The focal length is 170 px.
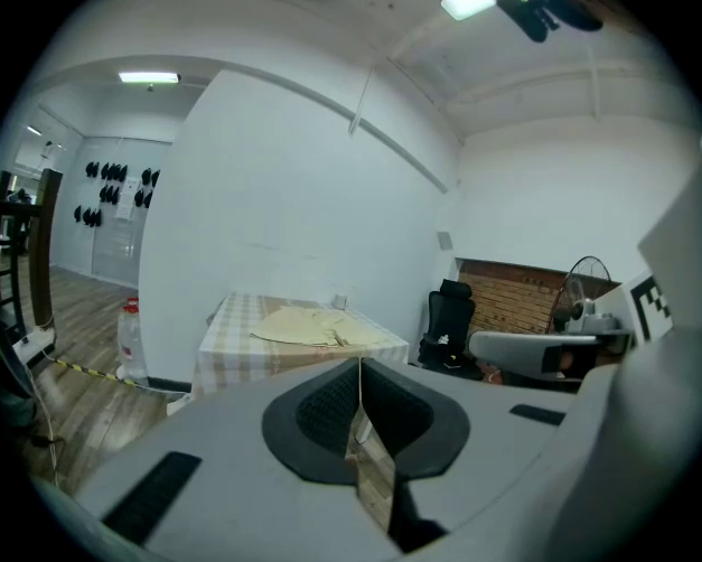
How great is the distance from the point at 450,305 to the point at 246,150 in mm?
2043

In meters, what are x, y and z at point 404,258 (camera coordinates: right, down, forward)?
(0.482, -0.206, 1.461)

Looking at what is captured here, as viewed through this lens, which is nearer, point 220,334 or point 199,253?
point 220,334

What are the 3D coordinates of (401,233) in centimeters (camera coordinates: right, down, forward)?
(43.5, -41.2, 138.9)

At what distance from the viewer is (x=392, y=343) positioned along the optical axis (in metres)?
0.725

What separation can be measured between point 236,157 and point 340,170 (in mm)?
654

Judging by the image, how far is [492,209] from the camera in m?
1.300

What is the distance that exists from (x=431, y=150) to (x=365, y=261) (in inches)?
53.93

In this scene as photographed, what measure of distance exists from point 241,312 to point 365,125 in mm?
1494

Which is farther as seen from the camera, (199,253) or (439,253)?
(439,253)

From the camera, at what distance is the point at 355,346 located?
611 millimetres

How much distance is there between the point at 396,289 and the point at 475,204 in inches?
50.53

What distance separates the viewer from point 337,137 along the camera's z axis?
95.3 centimetres

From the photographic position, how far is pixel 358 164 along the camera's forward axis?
1073mm

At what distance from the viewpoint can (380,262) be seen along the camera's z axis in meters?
1.328

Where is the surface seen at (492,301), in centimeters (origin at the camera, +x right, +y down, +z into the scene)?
(137.2, 20.9, 134.7)

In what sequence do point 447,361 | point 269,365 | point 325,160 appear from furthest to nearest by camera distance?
point 447,361
point 325,160
point 269,365

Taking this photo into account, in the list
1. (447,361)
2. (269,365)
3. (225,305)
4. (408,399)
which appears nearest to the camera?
(408,399)

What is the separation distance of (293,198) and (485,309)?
1899mm

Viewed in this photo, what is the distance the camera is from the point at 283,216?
0.918 metres

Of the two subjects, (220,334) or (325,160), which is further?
(325,160)

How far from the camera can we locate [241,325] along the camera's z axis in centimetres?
53.6

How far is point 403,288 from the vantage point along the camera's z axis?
152.2 cm
